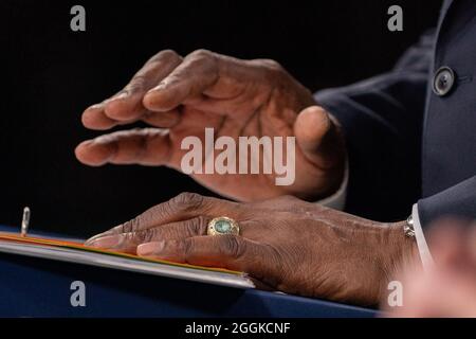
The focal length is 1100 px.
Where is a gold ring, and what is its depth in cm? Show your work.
Pixel: (223, 227)
Edges: (208, 227), (239, 227)
Apparent span = 239 − 208 = 31 px
Actual span ≈ 2.3 cm
Distance from the camera = focal length × actual span ÷ apparent span = 1100 × 2.3 ÷ 31 = 81.6 cm
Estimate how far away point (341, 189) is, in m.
1.150
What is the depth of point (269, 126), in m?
1.149
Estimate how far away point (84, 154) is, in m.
1.058
